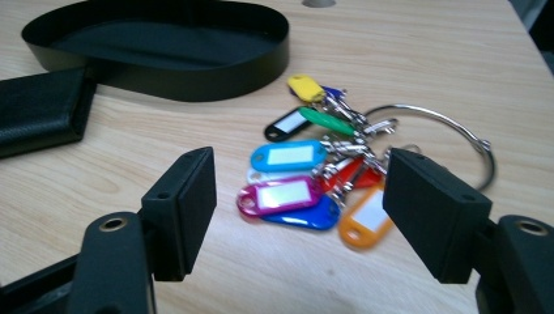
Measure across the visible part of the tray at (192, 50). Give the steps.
Physical size ~ 24.8 cm
Edge pixels: (32, 51), (288, 51)
Size in pixels = 288 - 32 = 256 px
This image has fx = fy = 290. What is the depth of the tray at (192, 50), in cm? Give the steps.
Distance from the camera = focal length * physical size / size in pixels = 290 * 24.8 / 256 = 28.1 cm
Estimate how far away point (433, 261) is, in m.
0.07
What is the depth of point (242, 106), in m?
0.23
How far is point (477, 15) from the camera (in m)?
0.36
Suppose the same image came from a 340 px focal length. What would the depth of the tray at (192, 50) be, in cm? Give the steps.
Distance from the camera = focal length * physical size / size in pixels = 340 * 24.8 / 256 = 32.9 cm
